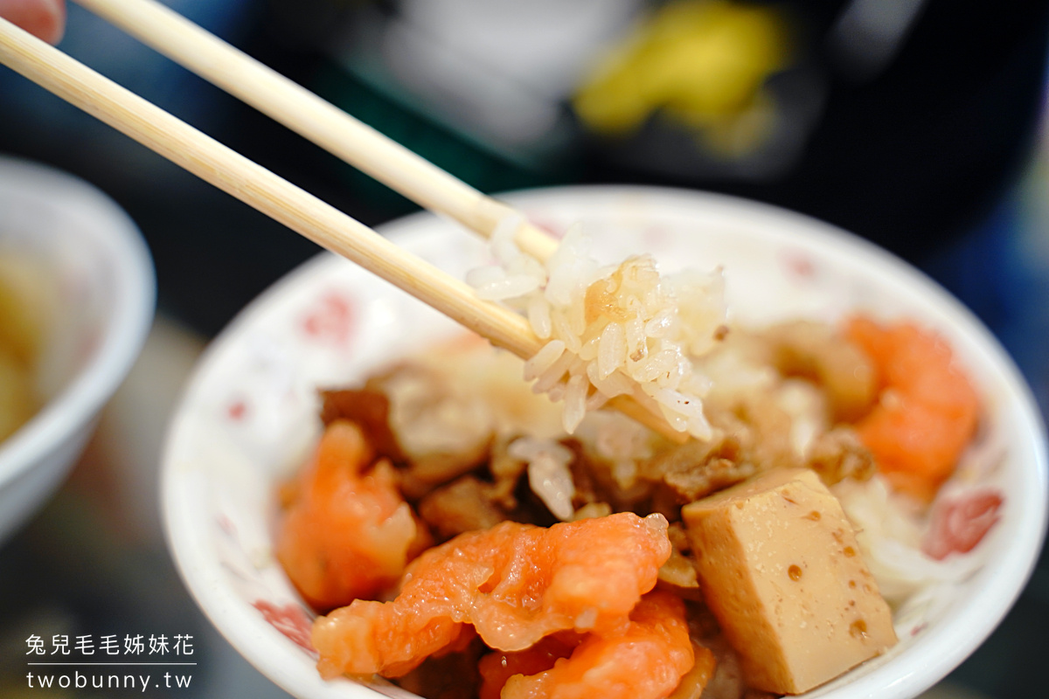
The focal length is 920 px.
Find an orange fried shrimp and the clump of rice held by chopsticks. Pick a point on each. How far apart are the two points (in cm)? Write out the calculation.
Orange fried shrimp: at (502, 591), depth ≈ 11.4 cm
Clump of rice held by chopsticks: at (609, 326), depth ≈ 11.5 cm
Difference across the image ≈ 3.6 cm
Depth difference = 11.5 - 11.4 = 0.1 cm
Total distance = sqrt(difference across the image^2 + depth difference^2) = sqrt(3.6^2 + 0.1^2) = 3.6 cm
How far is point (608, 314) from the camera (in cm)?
11.6
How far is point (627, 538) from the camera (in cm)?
11.0
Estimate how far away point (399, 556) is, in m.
0.129
